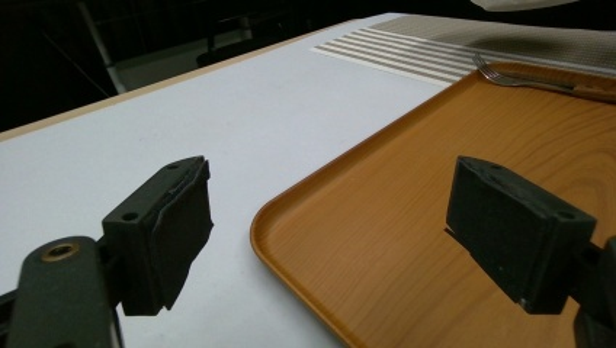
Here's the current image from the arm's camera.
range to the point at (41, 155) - 0.33m
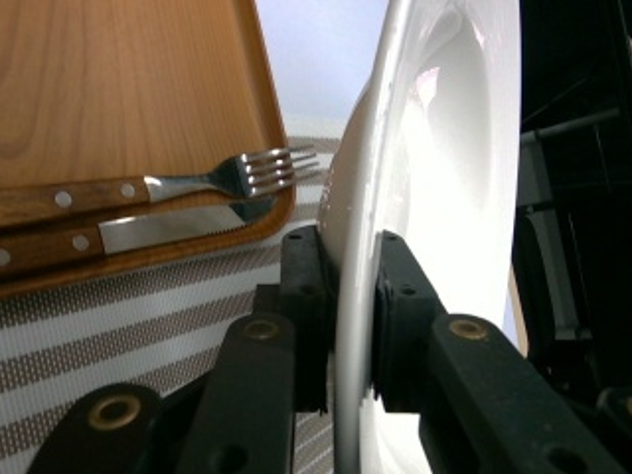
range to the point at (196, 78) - 0.23m
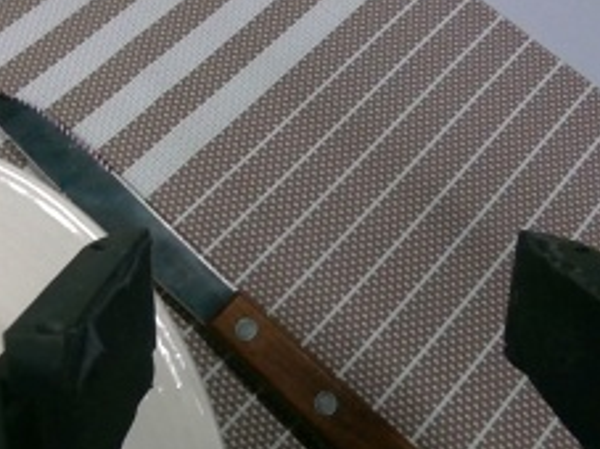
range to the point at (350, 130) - 0.18m
